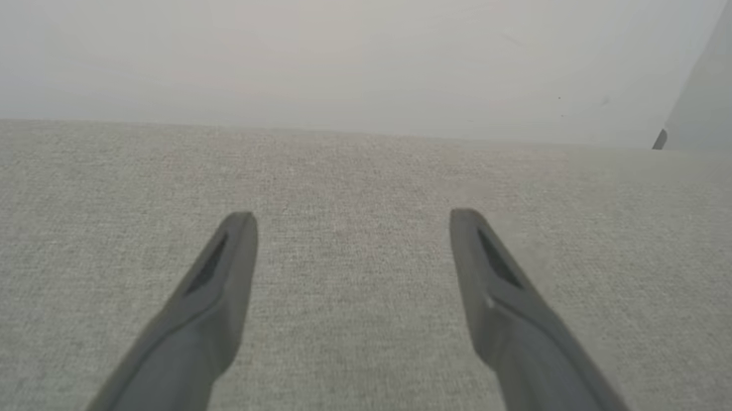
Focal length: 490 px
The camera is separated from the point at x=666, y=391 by seventeen centimetres.
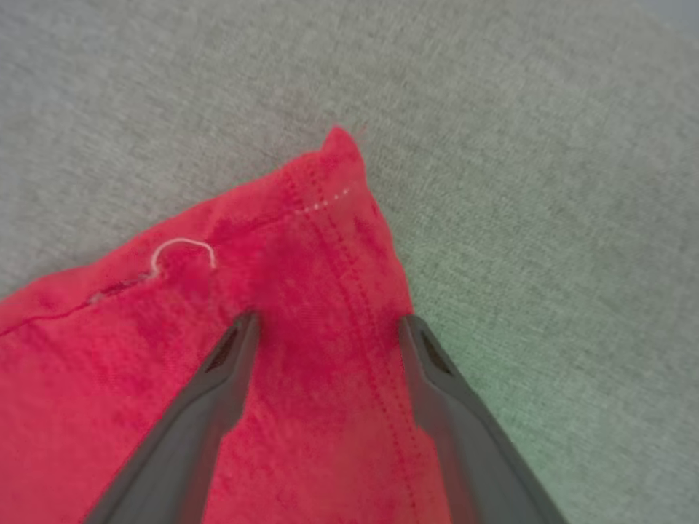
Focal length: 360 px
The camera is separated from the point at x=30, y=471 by eleven centimetres.
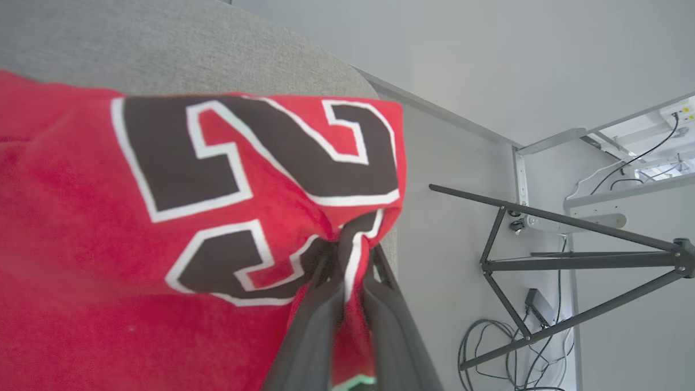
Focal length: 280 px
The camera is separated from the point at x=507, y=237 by eighty-three centimetres.
